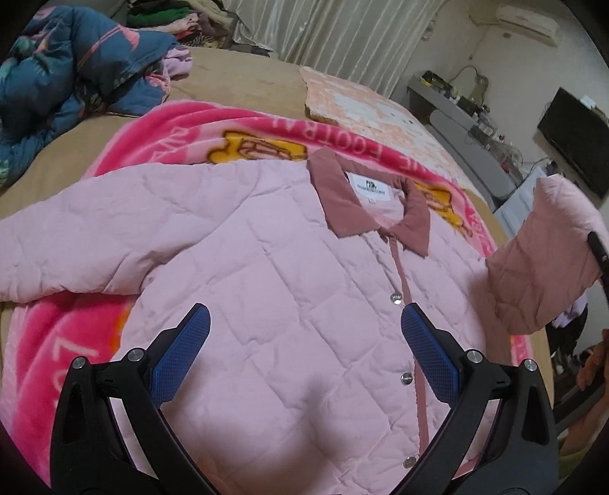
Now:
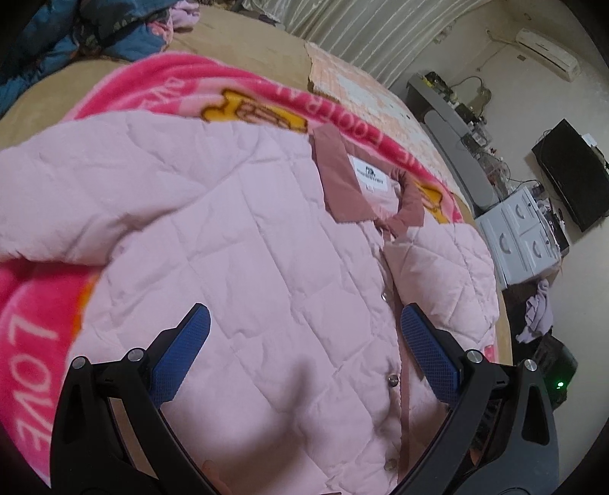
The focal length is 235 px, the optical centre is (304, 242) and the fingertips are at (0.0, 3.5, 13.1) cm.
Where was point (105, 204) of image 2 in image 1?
[131, 244]
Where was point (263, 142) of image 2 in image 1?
[264, 175]
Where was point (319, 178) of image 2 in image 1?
[318, 199]
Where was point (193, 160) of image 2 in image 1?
[203, 200]
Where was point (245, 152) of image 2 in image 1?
[248, 187]
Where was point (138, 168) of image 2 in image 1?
[156, 212]
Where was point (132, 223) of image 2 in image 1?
[158, 258]
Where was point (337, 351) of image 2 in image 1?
[346, 353]
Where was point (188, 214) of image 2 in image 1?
[203, 246]
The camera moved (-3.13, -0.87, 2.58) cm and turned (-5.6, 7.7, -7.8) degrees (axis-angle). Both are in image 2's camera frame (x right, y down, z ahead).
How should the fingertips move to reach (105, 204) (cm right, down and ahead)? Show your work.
Match in image 1: (131, 244)
Lens distortion: too large to triangulate
Depth ≈ 12.4 cm
Right of the camera ≈ -14.6 cm
Down from the camera ≈ -2.8 cm
From the fingertips = (right, down, depth) - fingertips = (-14.6, -2.8, 12.4) - (0.0, 3.5, 13.1) = (-14.6, -6.3, -0.7) cm
Between the fingers? no
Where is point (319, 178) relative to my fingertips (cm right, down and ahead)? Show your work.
Match in image 1: (318, 199)
Lens distortion: small
Corrected for the turn = (318, 199) rotated by (5.6, -7.7, 7.8) degrees = (294, 175)
Shift in x = 294 - 319 = -25 px
Pixels from centre = 294 - 304 = -10 px
Depth = (focal length * move right - pixels from centre * move ahead) / shift = (235 * (-3.13) - (-10) * 2.58) / (-25) = (-735.55 - (-25.8)) / (-25) = -709.75 / (-25) = 28.4 cm
Right of the camera ≈ 1.9 cm
Down from the camera ≈ -8.0 cm
From the fingertips = (right, down, depth) - fingertips = (1.9, -8.0, 28.4) - (0.0, 3.5, 13.1) = (1.9, -11.5, 15.3) cm
Between the fingers? no
